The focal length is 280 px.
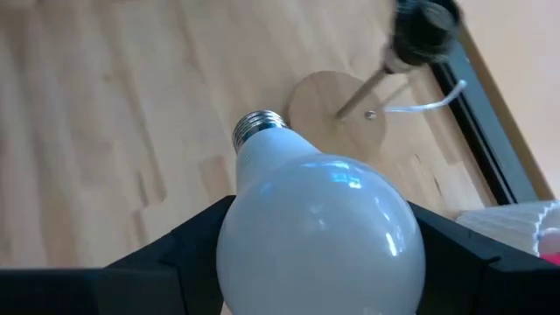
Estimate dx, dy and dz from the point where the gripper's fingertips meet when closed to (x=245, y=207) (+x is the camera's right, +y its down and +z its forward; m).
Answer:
(-0.020, -0.006, -0.039)

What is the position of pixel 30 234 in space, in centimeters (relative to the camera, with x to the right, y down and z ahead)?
(-27.6, 8.1, 30.4)

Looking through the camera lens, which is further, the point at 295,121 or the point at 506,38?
the point at 506,38

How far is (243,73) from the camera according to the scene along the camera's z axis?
0.405 meters

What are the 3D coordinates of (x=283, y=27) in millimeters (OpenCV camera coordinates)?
(-2, -204, 439)

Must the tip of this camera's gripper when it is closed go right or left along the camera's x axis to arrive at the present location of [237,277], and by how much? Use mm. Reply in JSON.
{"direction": "left", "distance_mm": 22}

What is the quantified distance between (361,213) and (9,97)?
1.465 feet

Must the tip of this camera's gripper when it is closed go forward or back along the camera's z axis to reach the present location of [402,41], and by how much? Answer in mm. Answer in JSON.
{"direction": "forward", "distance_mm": 112}

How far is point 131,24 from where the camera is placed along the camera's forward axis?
389mm

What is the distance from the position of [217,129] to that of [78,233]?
196mm

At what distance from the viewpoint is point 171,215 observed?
0.338 m

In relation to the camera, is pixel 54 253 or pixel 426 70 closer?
pixel 54 253

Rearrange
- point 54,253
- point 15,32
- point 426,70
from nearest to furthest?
point 54,253 → point 15,32 → point 426,70

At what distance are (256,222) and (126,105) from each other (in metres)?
0.363

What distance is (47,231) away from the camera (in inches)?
12.14

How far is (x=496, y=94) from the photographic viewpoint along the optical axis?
52.4 centimetres

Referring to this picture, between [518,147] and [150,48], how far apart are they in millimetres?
634

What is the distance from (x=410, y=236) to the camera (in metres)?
0.069

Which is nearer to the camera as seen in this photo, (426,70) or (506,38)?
(426,70)

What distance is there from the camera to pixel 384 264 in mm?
63

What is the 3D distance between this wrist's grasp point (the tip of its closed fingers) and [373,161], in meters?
0.325

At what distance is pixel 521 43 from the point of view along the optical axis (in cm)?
56.1

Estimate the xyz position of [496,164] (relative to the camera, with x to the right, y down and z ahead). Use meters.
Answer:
(0.325, 0.009, 0.433)

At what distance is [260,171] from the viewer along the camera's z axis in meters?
0.081

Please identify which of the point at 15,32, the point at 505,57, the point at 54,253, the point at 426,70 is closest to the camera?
the point at 54,253

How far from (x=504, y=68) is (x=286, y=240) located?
2.155 feet

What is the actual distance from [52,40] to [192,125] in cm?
21.0
